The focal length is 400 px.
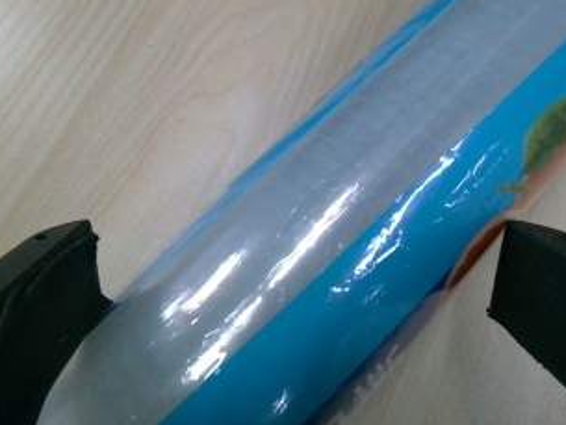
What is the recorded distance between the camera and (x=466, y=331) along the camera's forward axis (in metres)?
0.133

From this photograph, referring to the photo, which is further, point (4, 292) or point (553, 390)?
point (553, 390)

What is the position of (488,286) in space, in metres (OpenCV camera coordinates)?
(0.067, 0.024, 0.137)

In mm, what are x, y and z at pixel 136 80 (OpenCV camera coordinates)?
(-56, -50, 149)

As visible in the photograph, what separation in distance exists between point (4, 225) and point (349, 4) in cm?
15.4

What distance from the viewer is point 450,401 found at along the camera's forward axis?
0.128 m

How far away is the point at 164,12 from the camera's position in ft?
0.513

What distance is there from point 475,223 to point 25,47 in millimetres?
169

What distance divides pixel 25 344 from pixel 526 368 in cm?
13.9

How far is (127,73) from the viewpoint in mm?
149

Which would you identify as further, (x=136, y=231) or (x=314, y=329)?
(x=136, y=231)

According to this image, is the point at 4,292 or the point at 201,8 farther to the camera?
the point at 201,8

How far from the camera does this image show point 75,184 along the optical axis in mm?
138

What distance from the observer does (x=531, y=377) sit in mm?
131

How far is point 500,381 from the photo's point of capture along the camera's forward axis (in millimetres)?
130

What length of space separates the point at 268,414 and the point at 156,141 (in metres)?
0.103

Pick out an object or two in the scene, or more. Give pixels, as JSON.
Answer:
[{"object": "roll", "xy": [344, 171]}]

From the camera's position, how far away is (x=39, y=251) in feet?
0.234
